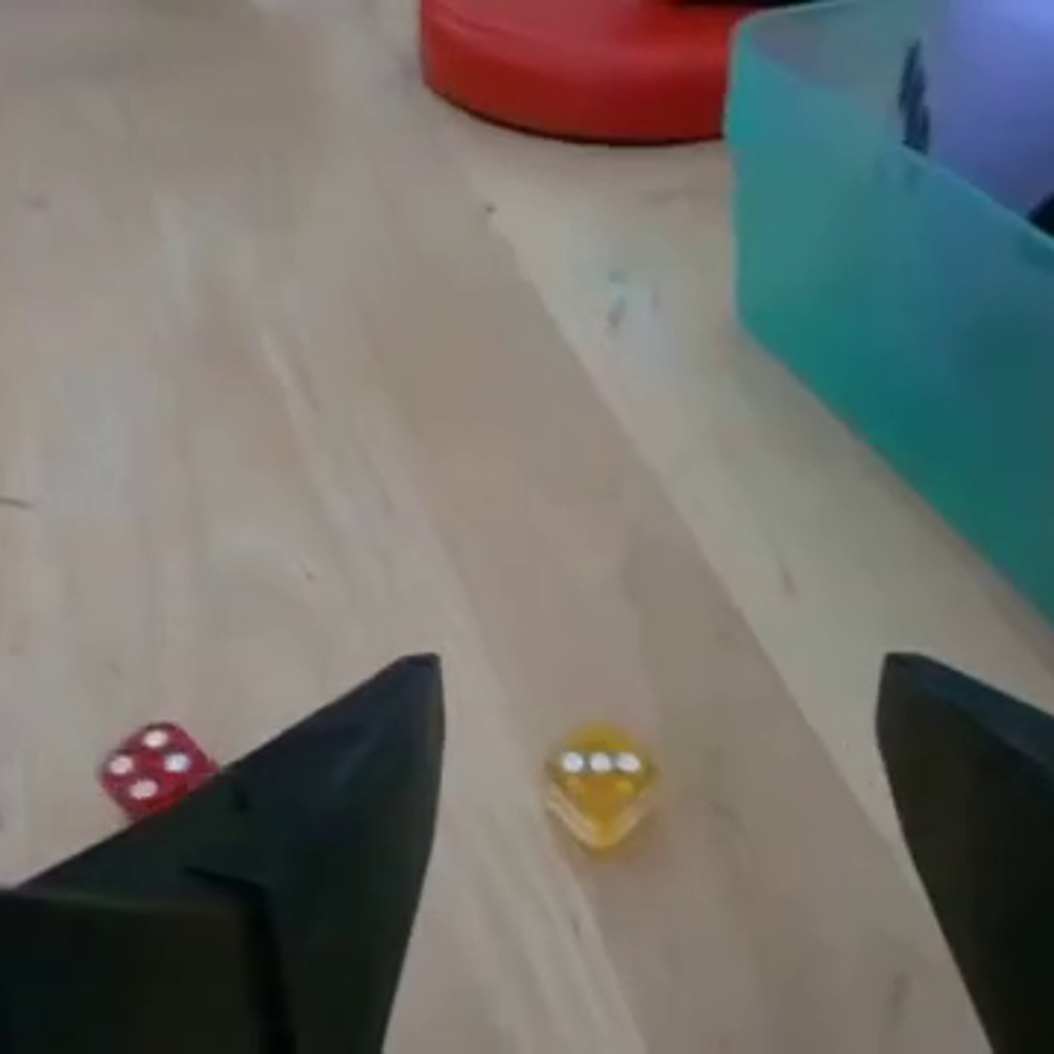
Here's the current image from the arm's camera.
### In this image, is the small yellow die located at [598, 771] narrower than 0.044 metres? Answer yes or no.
Yes.

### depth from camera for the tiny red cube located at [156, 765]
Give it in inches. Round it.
6 inches.

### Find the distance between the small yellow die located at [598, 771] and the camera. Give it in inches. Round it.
6 inches.

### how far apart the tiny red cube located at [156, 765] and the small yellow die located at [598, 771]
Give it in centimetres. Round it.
7 centimetres.

